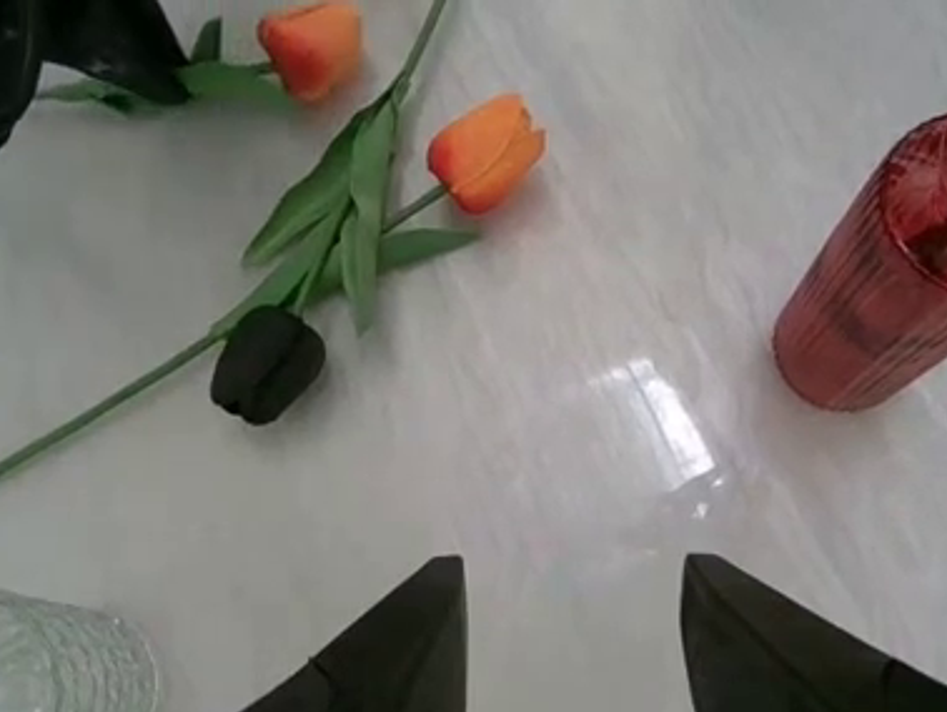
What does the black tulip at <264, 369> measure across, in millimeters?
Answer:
32 mm
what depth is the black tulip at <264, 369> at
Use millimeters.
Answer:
292 mm
